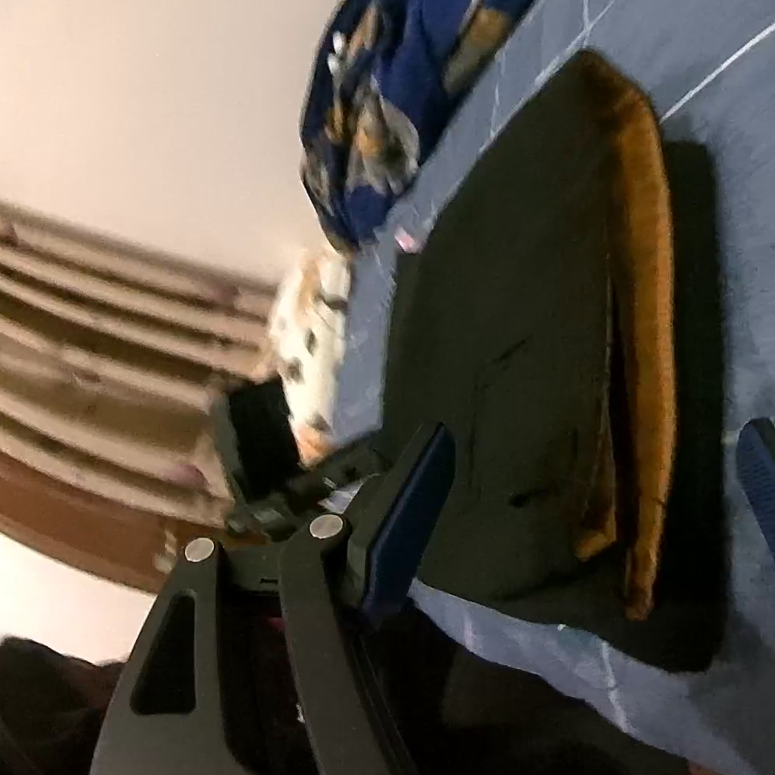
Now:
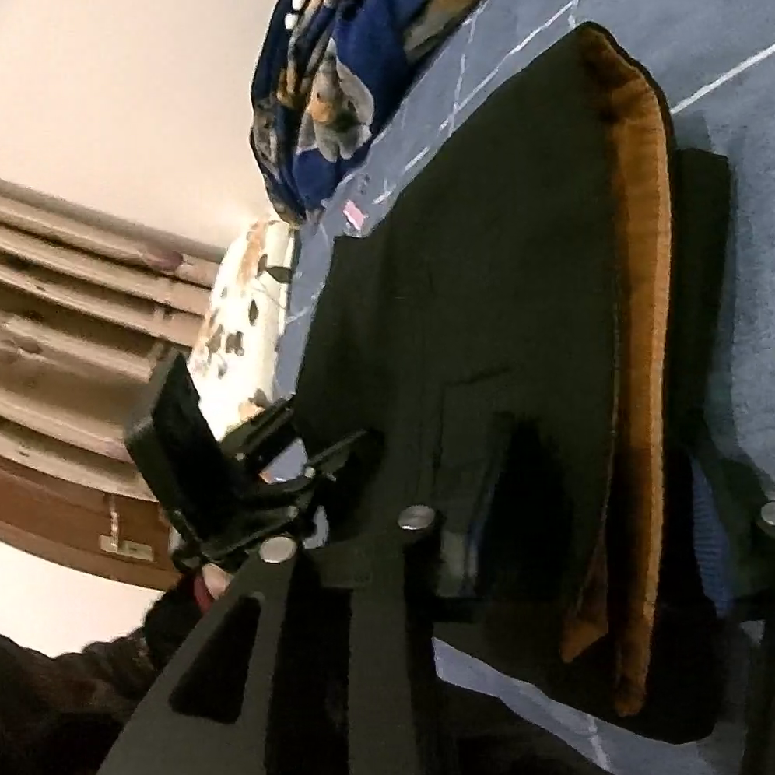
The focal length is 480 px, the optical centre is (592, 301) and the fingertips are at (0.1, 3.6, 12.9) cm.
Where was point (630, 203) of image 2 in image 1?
[634, 195]
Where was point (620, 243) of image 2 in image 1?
[625, 229]
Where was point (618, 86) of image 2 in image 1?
[617, 99]
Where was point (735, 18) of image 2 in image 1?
[716, 27]
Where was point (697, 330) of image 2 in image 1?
[692, 290]
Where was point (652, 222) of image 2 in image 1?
[653, 208]
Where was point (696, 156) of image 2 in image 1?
[682, 148]
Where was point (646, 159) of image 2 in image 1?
[644, 157]
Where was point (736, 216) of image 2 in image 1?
[720, 195]
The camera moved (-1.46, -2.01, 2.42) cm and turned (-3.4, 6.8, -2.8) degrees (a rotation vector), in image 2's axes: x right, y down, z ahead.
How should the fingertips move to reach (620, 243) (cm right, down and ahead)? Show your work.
Match in image 1: (625, 229)
Lens distortion: small
Without the rotation = (625, 229) rotated by (3.4, -6.8, 2.8) degrees = (572, 200)
Disparity in x = 572 - 620 = -48 px
Pixels from centre = 572 - 592 = -20 px
Depth = (focal length × move right - pixels from centre × move ahead) / disparity = (480 × (-1.46) - (-20) × 2.42) / (-48) = (-700.8 - (-48.4)) / (-48) = -652.4 / (-48) = 13.6 cm
Right of the camera = (x - centre x) × depth / focal length = (620 - 592) × 13.6 / 480 = 0.8 cm
Down from the camera = (y - centre y) × depth / focal length = (243 - 301) × 13.6 / 480 = -1.6 cm
Offset = (right, down, depth) - fingertips = (0.8, -1.6, 13.6) - (0.1, 3.6, 12.9) = (0.7, -5.2, 0.7) cm
Is that point where the fingertips would close? no
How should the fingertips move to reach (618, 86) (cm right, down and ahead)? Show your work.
Match in image 1: (617, 99)
Lens distortion: significant, but it mostly cancels in the depth
Without the rotation = (617, 99) rotated by (3.4, -6.8, 2.8) degrees = (571, 65)
Disparity in x = 571 - 618 = -47 px
Pixels from centre = 571 - 592 = -21 px
Depth = (focal length × move right - pixels from centre × move ahead) / disparity = (480 × (-1.46) - (-21) × 2.42) / (-47) = (-700.8 - (-50.82)) / (-47) = -649.98 / (-47) = 13.8 cm
Right of the camera ≈ 0.8 cm
Down from the camera ≈ -6.7 cm
Offset = (right, down, depth) - fingertips = (0.8, -6.7, 13.8) - (0.1, 3.6, 12.9) = (0.7, -10.3, 0.9) cm
Is that point where the fingertips would close? no
